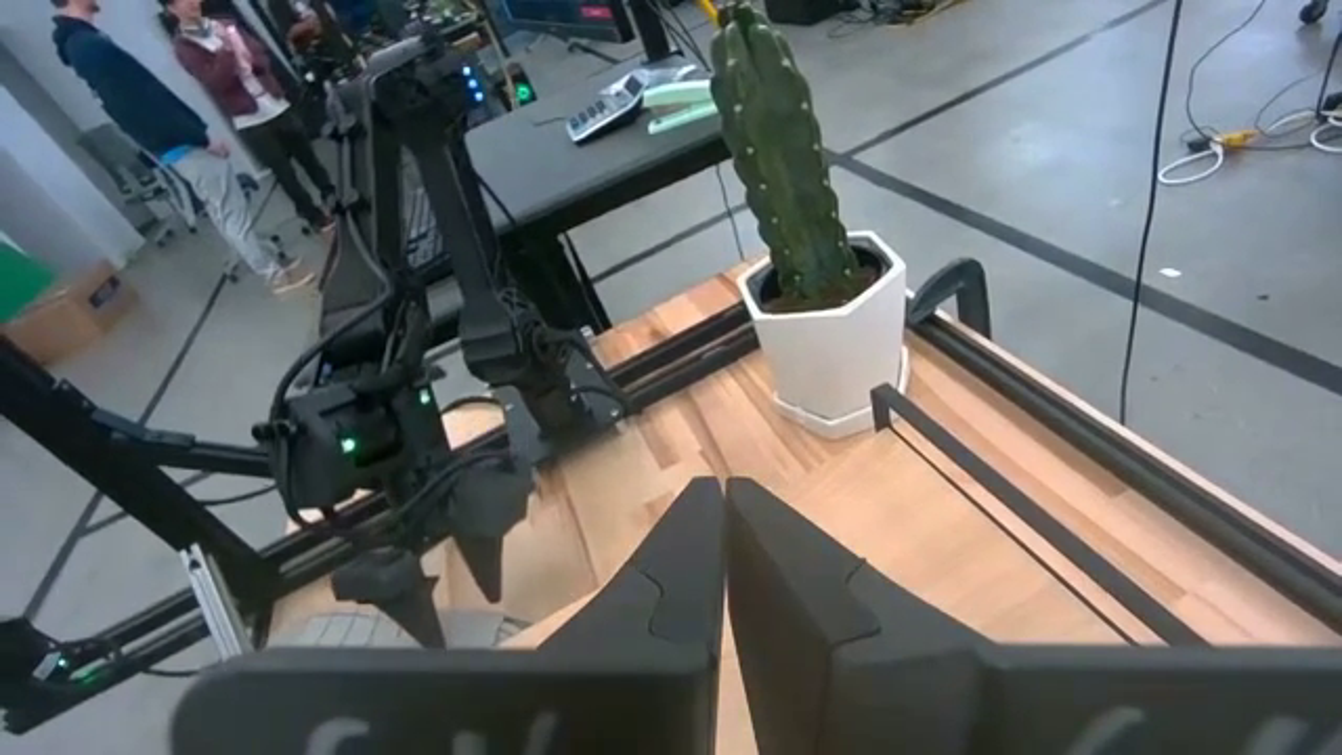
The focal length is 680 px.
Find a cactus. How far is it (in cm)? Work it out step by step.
Position in the image: (762, 93)
Edge pixels: (736, 168), (821, 140)
Size in the image = √((821 - 736)² + (168 - 140)²) = 89 px
Physical size ≈ 6.6 cm
Distance from the camera = focal length · physical size / size in the image = 680 · 6.6 / 89 = 50.4 cm
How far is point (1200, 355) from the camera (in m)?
1.635
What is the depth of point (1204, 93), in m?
2.484
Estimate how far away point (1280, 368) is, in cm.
153.8
